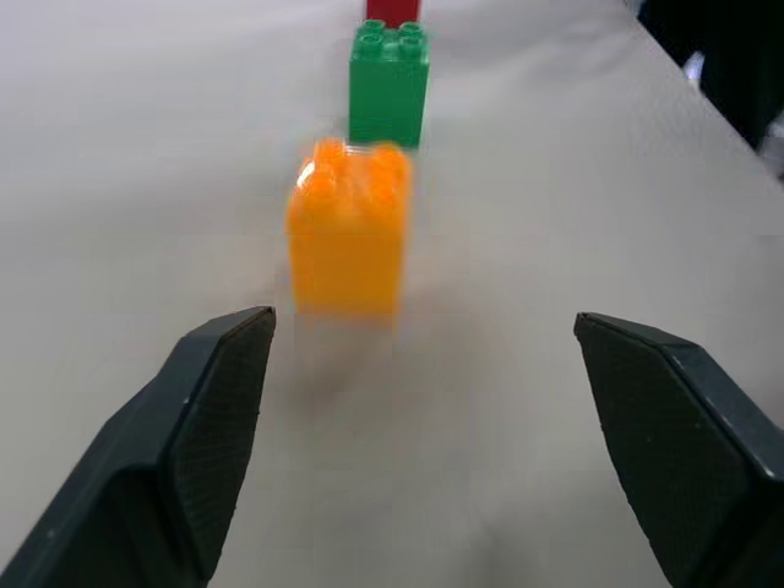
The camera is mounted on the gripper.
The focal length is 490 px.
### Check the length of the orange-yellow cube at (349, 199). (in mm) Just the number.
51

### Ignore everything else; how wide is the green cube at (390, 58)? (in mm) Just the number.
33

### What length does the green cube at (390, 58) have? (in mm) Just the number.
50

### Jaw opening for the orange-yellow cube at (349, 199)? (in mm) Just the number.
33

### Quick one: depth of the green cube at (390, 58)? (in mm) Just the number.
203

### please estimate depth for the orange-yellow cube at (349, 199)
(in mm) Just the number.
135

